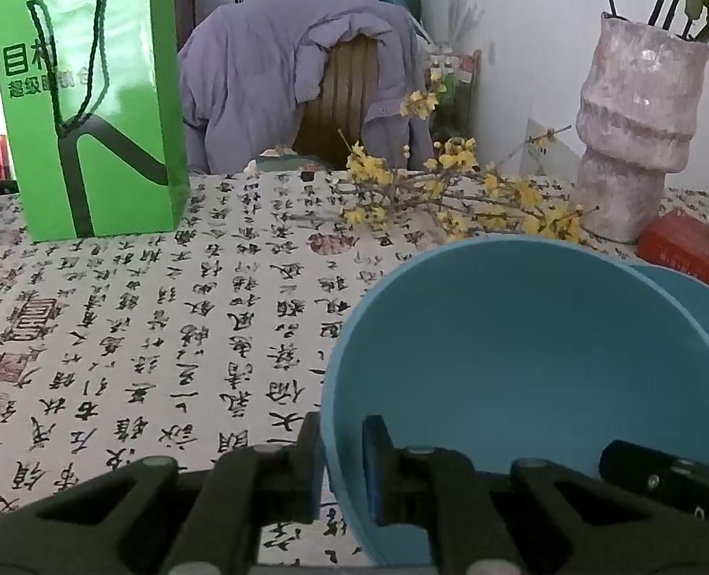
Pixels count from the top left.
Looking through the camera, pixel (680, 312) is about 17.3 cm away.
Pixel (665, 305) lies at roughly 17.8 cm from the camera.
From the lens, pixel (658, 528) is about 6.2 cm away.
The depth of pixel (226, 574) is 5.8 cm.
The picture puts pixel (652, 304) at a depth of 18.2 cm.
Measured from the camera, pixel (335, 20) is 102.5 cm away.
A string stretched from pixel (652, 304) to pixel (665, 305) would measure 0.6 cm.
